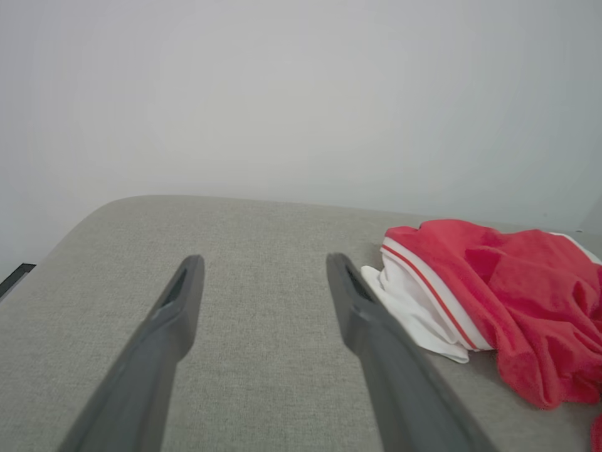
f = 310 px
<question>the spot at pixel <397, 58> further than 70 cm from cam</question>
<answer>No.</answer>
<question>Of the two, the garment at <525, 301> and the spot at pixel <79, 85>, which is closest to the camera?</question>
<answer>garment at <525, 301></answer>
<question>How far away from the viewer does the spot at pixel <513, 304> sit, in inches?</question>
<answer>10.9</answer>
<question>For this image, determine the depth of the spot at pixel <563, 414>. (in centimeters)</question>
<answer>25.1</answer>
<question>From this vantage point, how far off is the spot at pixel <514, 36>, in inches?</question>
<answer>19.8</answer>
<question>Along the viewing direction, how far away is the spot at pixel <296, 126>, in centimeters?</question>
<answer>54.5</answer>
